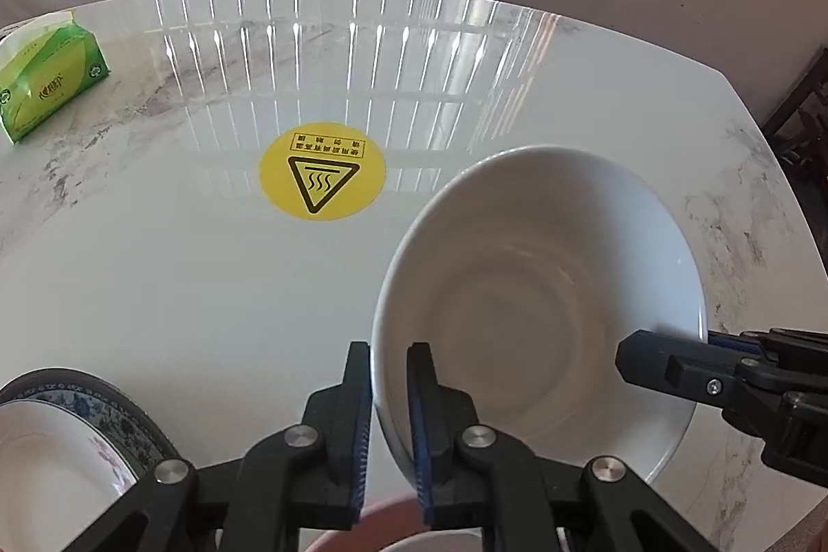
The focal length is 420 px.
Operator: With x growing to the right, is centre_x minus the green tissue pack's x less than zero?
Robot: no
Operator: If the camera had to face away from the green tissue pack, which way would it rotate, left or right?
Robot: right
